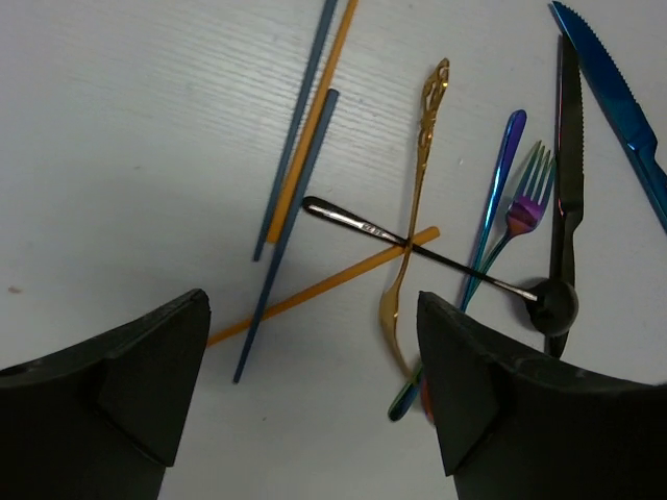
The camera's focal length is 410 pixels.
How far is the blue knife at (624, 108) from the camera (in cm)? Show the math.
Physical size ~ 2.1 cm
Edge pixels: (607, 117), (636, 103)
Apparent size = sqrt((636 - 607)**2 + (117 - 103)**2) = 32 px
Distance = focal length * physical size / apparent size = 410 * 2.1 / 32 = 26.9 cm
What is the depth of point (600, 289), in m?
0.293
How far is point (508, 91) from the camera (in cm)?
25.2
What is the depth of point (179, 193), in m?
0.237
